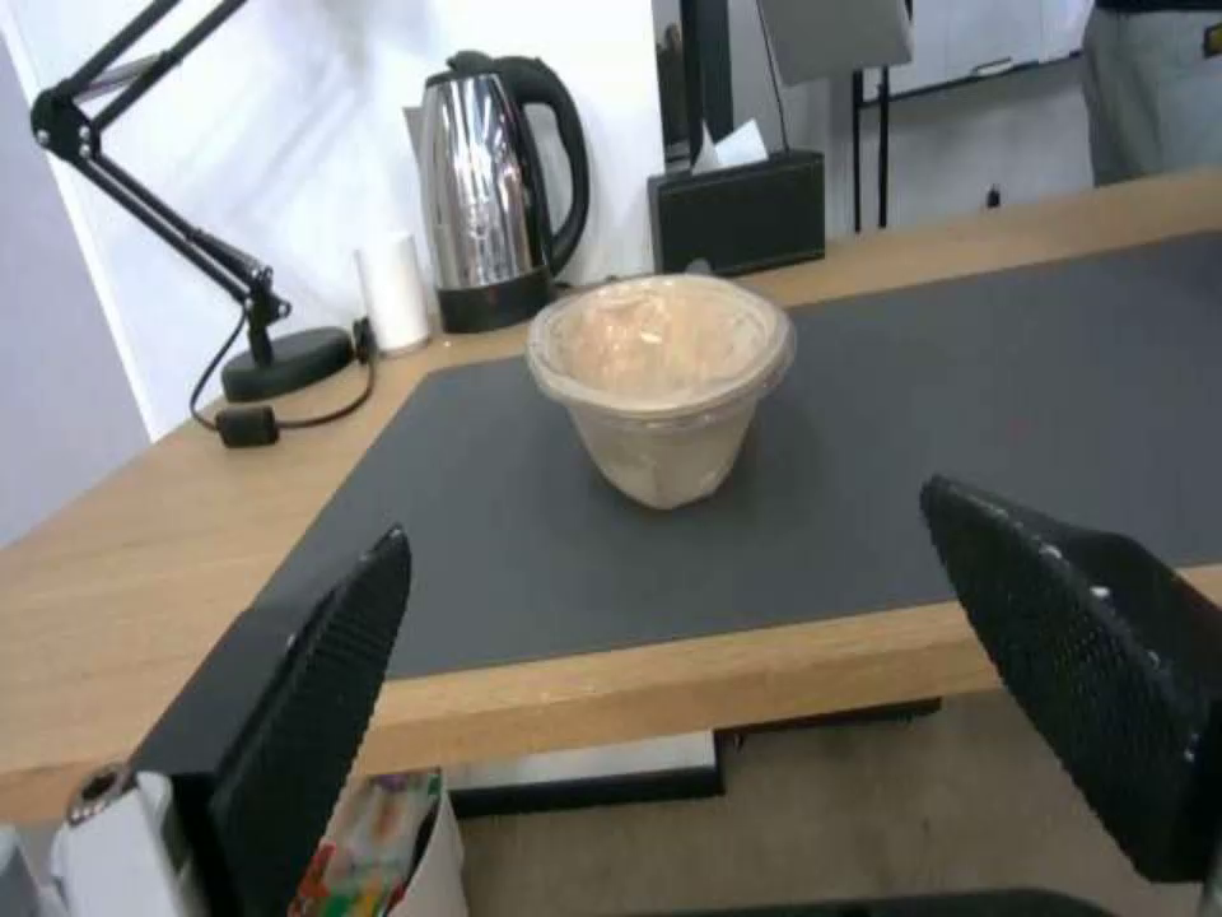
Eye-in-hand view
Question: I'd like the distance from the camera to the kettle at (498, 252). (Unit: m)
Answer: 0.716 metres

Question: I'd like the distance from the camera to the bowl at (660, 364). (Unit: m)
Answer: 0.418 metres

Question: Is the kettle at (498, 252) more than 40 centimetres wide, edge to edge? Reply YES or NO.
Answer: NO

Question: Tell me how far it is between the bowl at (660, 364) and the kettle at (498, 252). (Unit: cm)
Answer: 36.8 centimetres

